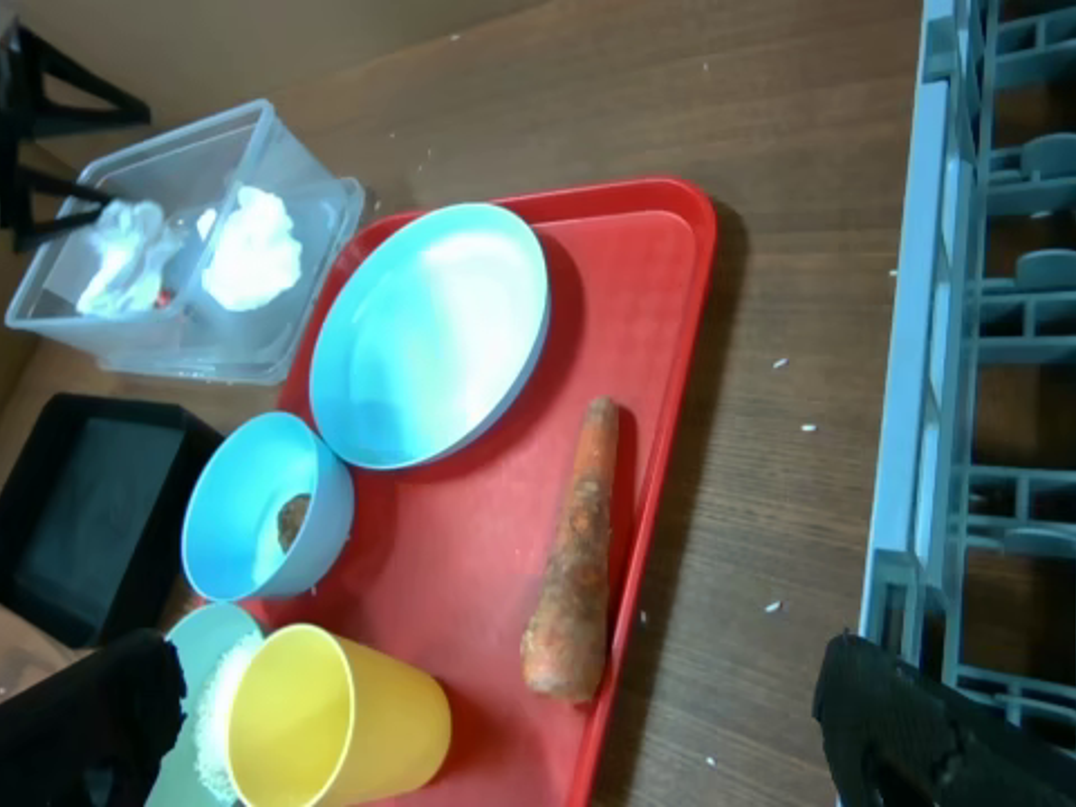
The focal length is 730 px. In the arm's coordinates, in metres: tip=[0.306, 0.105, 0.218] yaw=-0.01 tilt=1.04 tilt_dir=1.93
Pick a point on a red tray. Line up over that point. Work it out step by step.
Red tray: at (424, 592)
Going straight down, the gripper lands at: (820, 756)
Error right in the picture ≈ -0.188 m
Error up in the picture ≈ 0.083 m
Picture right, in the arm's axes = (cos(yaw), sin(yaw)) = (cos(-0.01), sin(-0.01)) = (1.000, -0.010)
Picture up, in the arm's axes = (-sin(yaw), cos(yaw)) = (0.010, 1.000)
Move = error right × picture right + error up × picture up = -0.188 × (1.000, -0.010) + 0.083 × (0.010, 1.000) = (-0.187, 0.085) m
Goal = tip + move = (0.306, 0.105) + (-0.187, 0.085) = (0.119, 0.190) m
Length of the move = √((-0.187)² + 0.085²) = 0.205 m
Lined up already (within 0.02 m)? 0.205 ≥ 0.02, so no
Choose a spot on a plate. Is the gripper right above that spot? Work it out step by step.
Plate: at (436, 326)
Going straight down, the gripper lands at: (820, 756)
Error right in the picture ≈ -0.189 m
Error up in the picture ≈ 0.256 m
Picture right, in the arm's axes = (cos(yaw), sin(yaw)) = (cos(-0.01), sin(-0.01)) = (1.000, -0.010)
Picture up, in the arm's axes = (-sin(yaw), cos(yaw)) = (0.010, 1.000)
Move = error right × picture right + error up × picture up = -0.189 × (1.000, -0.010) + 0.256 × (0.010, 1.000) = (-0.186, 0.258) m
Goal = tip + move = (0.306, 0.105) + (-0.186, 0.258) = (0.120, 0.363) m
Length of the move = √((-0.186)² + 0.258²) = 0.318 m
Lined up (within 0.02 m)? 0.318 ≥ 0.02, so no
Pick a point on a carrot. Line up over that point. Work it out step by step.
Carrot: at (563, 639)
Going straight down, the gripper lands at: (820, 756)
Error right in the picture ≈ -0.087 m
Error up in the picture ≈ 0.044 m
Picture right, in the arm's axes = (cos(yaw), sin(yaw)) = (cos(-0.01), sin(-0.01)) = (1.000, -0.010)
Picture up, in the arm's axes = (-sin(yaw), cos(yaw)) = (0.010, 1.000)
Move = error right × picture right + error up × picture up = -0.087 × (1.000, -0.010) + 0.044 × (0.010, 1.000) = (-0.087, 0.045) m
Goal = tip + move = (0.306, 0.105) + (-0.087, 0.045) = (0.219, 0.150) m
Length of the move = √((-0.087)² + 0.045²) = 0.098 m
Lined up already (within 0.02 m)? 0.098 ≥ 0.02, so no
